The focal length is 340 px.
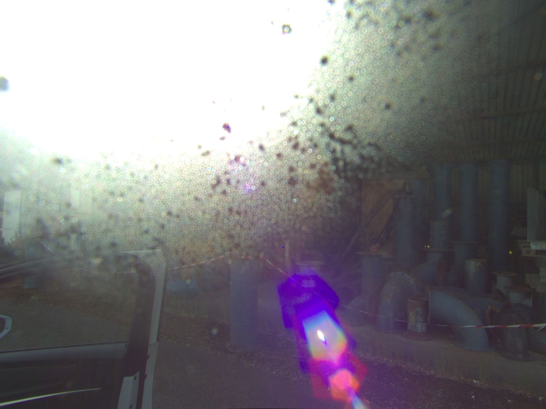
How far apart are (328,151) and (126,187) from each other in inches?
349

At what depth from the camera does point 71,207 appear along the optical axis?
37.3ft

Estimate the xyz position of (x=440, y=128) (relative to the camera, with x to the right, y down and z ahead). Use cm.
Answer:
(598, -260, 1217)

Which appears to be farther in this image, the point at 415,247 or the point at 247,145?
the point at 247,145

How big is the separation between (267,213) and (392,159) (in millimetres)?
6874

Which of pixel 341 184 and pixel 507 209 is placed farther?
pixel 341 184

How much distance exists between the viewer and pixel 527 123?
11.3 metres

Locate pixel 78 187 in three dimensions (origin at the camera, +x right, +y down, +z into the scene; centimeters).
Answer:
(-656, -55, 1117)

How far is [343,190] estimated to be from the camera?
1908cm

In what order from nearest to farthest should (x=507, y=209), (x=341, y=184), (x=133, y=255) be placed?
(x=507, y=209), (x=133, y=255), (x=341, y=184)

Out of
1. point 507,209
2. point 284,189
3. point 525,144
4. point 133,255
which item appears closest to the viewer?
point 507,209

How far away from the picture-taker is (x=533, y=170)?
14.6 meters

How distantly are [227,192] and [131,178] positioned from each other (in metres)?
5.17

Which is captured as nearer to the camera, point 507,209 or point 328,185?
point 507,209

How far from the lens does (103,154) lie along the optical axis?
17690 millimetres

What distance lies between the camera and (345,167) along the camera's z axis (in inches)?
723

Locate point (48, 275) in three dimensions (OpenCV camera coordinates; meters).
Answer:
(-5.45, 1.66, 7.96)

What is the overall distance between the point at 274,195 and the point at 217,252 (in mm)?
14742

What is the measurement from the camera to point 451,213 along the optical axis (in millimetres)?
6617

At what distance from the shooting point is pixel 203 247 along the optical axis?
709 centimetres

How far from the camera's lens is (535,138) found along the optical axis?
12240 millimetres

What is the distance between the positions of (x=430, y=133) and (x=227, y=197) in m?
9.00

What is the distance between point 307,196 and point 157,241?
14602 millimetres
